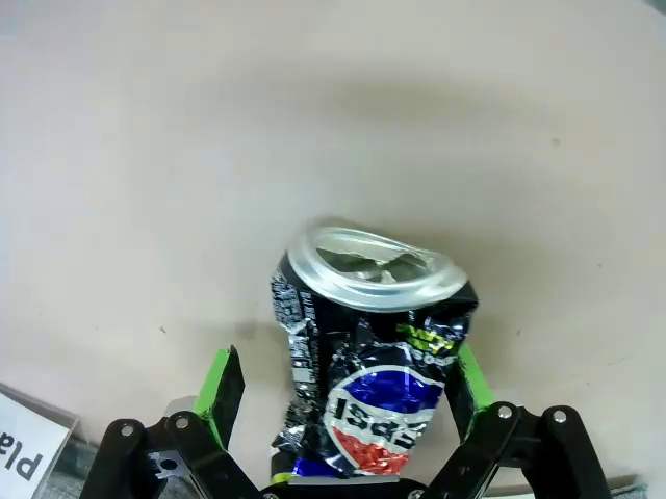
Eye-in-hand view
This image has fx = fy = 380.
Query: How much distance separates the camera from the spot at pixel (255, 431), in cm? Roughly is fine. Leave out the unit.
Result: 18
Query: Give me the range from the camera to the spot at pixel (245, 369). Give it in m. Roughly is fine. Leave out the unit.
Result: 0.17
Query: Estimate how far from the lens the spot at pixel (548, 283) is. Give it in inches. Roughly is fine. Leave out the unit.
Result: 6
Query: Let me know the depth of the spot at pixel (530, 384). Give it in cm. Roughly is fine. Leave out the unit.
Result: 17
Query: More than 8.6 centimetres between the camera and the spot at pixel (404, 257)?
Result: Yes
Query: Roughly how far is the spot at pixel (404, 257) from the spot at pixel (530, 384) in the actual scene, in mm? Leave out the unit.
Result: 107
